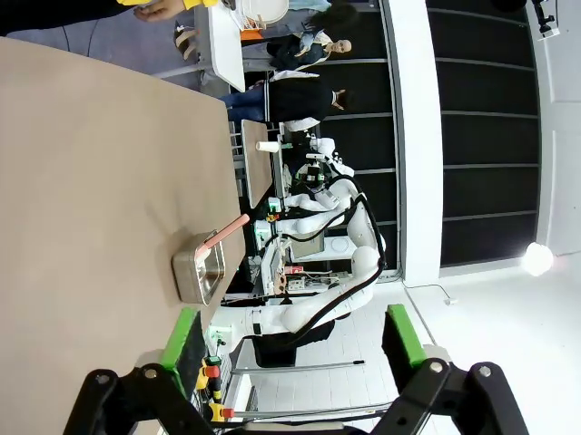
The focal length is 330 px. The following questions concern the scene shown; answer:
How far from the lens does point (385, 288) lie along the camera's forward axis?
4875 mm

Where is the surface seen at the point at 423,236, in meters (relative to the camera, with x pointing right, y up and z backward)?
(2.027, -0.222, -4.717)

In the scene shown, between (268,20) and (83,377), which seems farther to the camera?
(268,20)

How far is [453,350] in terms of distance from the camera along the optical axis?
329.0cm

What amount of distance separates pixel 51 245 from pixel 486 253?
582.8 centimetres

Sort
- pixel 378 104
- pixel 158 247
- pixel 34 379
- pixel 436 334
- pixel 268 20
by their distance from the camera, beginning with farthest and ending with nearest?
1. pixel 378 104
2. pixel 436 334
3. pixel 268 20
4. pixel 158 247
5. pixel 34 379

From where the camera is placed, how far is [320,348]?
3.759m

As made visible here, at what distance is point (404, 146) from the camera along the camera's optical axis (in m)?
4.381

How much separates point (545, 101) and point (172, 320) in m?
5.634

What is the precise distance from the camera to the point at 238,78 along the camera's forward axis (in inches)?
57.21

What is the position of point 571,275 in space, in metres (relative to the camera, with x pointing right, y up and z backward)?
(4.687, -0.877, -3.983)

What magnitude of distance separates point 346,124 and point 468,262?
9.988 ft

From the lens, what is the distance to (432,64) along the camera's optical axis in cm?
394.3

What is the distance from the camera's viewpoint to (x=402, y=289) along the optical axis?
15.682ft

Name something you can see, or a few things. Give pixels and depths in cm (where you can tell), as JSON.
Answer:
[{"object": "table", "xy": [92, 227], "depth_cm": 38.0}, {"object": "pan", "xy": [199, 266]}]

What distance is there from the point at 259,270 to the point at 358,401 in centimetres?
175.4

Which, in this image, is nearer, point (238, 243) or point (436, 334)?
point (238, 243)

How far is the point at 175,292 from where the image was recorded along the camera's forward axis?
0.628 m
